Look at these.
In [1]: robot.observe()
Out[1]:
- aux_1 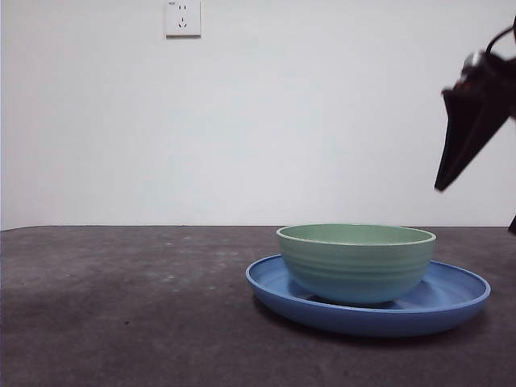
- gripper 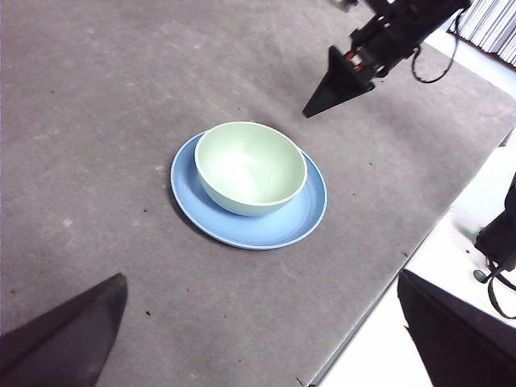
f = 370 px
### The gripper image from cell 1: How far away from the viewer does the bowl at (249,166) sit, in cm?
49.9 centimetres

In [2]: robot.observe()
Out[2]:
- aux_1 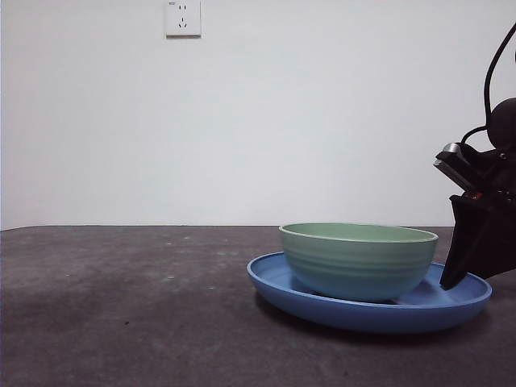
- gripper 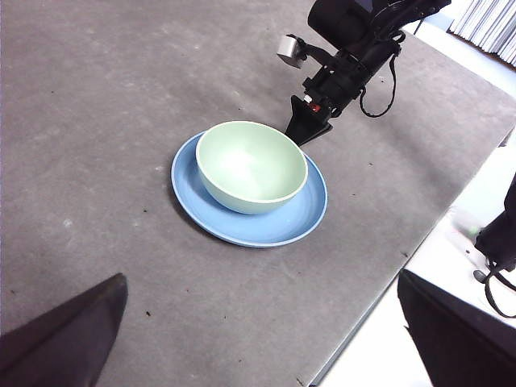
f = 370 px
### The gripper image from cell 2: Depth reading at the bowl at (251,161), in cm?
49.9 centimetres

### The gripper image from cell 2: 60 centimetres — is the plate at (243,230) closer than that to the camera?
Yes

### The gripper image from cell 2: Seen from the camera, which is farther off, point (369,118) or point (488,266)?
Point (369,118)

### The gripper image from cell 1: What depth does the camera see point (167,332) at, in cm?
34.8 centimetres

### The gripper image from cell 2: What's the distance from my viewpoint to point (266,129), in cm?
48.3 centimetres

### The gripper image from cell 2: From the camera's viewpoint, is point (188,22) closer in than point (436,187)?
No

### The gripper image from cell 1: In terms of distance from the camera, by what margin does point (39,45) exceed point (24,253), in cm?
20.7 centimetres

